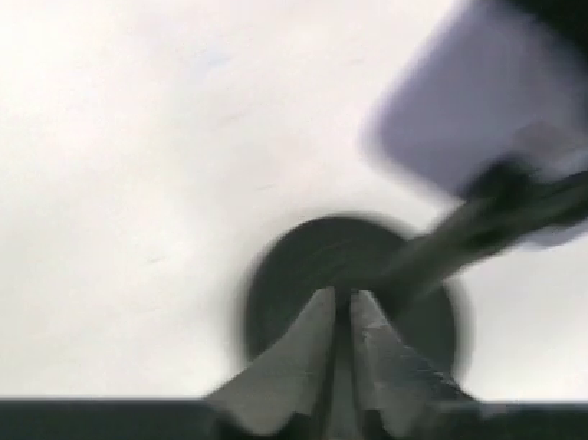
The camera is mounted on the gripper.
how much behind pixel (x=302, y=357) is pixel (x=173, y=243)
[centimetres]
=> approximately 18.0 centimeters
